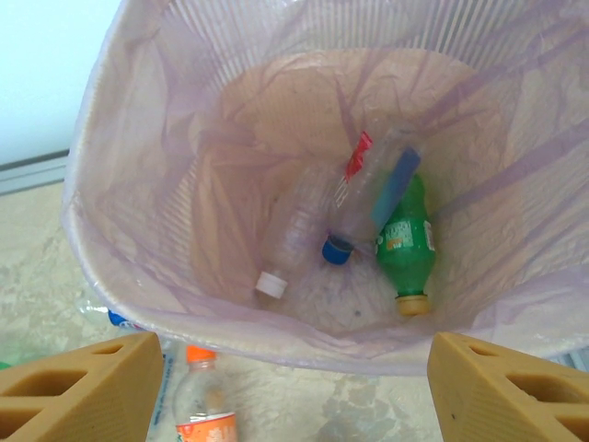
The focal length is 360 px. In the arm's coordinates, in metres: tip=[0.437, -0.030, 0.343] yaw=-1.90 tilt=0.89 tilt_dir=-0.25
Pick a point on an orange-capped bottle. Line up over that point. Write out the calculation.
Orange-capped bottle: pixel (203, 413)
Where the gripper would land: (304, 356)
Gap right in the image ≈ -0.120 m
Gap up in the image ≈ -0.038 m
Image right, in the arm's axes = (cos(yaw), sin(yaw)) = (cos(-1.90), sin(-1.90)) = (-0.323, -0.946)
Image up, in the arm's axes = (-sin(yaw), cos(yaw)) = (0.946, -0.323)
Move = gap right × image right + gap up × image up = -0.120 × (-0.323, -0.946) + (-0.038) × (0.946, -0.323) = (0.003, 0.126) m
New position = tip + move = (0.437, -0.030) + (0.003, 0.126) = (0.440, 0.096) m
Distance to move = √(0.003² + 0.126²) = 0.126 m
Lined up to begin with (within 0.02 m)? 0.126 ≥ 0.02, so no
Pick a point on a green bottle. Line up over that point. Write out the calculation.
Green bottle: pixel (406, 253)
Where the gripper would land: (304, 356)
Gap right in the image ≈ 0.085 m
Gap up in the image ≈ 0.111 m
Image right, in the arm's axes = (cos(yaw), sin(yaw)) = (cos(-1.90), sin(-1.90)) = (-0.323, -0.946)
Image up, in the arm's axes = (-sin(yaw), cos(yaw)) = (0.946, -0.323)
Move = gap right × image right + gap up × image up = 0.085 × (-0.323, -0.946) + 0.111 × (0.946, -0.323) = (0.078, -0.116) m
New position = tip + move = (0.437, -0.030) + (0.078, -0.116) = (0.515, -0.146) m
Distance to move = √(0.078² + (-0.116)²) = 0.140 m
Lined up to begin with (within 0.02 m)? 0.140 ≥ 0.02, so no
